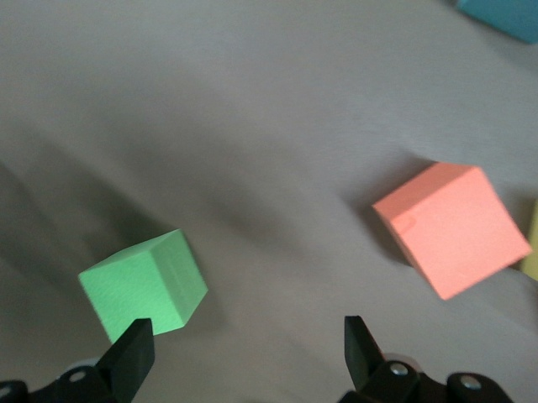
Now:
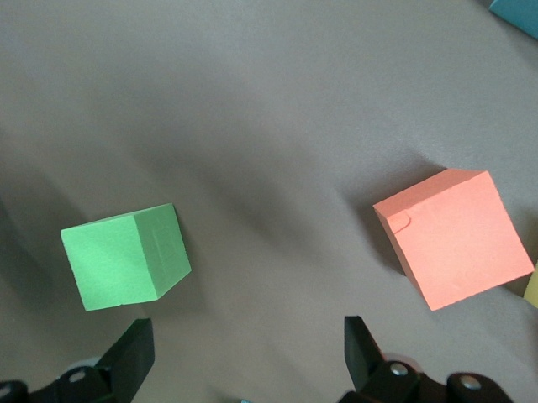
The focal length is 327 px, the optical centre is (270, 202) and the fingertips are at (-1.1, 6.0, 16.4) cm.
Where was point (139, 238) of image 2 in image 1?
[157, 271]
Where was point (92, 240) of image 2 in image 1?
[112, 279]
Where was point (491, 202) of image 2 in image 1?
[485, 195]
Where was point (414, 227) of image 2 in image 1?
[418, 227]
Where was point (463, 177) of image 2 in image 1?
[456, 173]
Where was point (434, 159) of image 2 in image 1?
[425, 155]
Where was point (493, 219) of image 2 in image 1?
[489, 210]
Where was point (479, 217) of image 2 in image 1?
[476, 210]
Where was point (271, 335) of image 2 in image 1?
[291, 340]
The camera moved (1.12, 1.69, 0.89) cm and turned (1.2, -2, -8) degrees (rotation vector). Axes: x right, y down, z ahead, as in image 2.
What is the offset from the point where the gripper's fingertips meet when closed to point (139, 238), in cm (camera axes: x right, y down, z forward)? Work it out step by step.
Match in image 1: (157, 271)
Lens distortion: small
Without the rotation = (157, 271) rotated by (-1.2, 2, 8) degrees = (160, 262)
Shift in y = 262 − 238 = 24 px
Pixels from centre = 262 − 202 = 60 px
Depth = (focal length × move down − pixels from centre × move ahead) ÷ shift = (327 × 1.69 − 60 × 0.89) ÷ 24 = (552.63 − 53.4) ÷ 24 = 499.23 ÷ 24 = 20.8 cm
Right of the camera = (x − centre x) × depth ÷ focal length = (139 − 270) × 20.8 ÷ 327 = -8.3 cm
Down from the camera = (y − centre y) × depth ÷ focal length = (238 − 202) × 20.8 ÷ 327 = 2.3 cm
From the fingertips = (right, down, depth) − fingertips = (-8.3, 2.3, 20.8) − (-1.1, 6.0, 16.4) = (-7.2, -3.7, 4.4) cm
Between the fingers? no
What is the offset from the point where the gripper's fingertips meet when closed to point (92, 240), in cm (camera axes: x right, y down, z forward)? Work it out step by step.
Match in image 1: (112, 279)
Lens distortion: small
Without the rotation = (112, 279) rotated by (-1.2, 2, 8) degrees = (116, 263)
Shift in x = 116 − 92 = 24 px
Pixels from centre = 116 − 270 = -154 px
Depth = (focal length × move right − pixels from centre × move ahead) ÷ shift = (327 × 1.12 − (-154) × 0.89) ÷ 24 = (366.24 − (-137.06)) ÷ 24 = 503.3 ÷ 24 = 21.0 cm
Right of the camera ≈ -11.6 cm
Down from the camera ≈ 2.5 cm
From the fingertips = (right, down, depth) − fingertips = (-11.6, 2.5, 21.0) − (-1.1, 6.0, 16.4) = (-10.5, -3.5, 4.6) cm
Between the fingers? no
